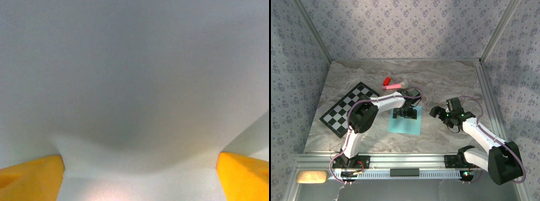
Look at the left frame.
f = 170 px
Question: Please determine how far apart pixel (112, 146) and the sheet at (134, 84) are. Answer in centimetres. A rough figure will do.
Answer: 4

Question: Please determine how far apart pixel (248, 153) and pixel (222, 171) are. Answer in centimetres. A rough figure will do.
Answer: 2

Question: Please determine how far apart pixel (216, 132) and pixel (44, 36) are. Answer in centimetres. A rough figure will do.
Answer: 9

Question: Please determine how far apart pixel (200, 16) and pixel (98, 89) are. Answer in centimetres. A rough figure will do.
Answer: 5

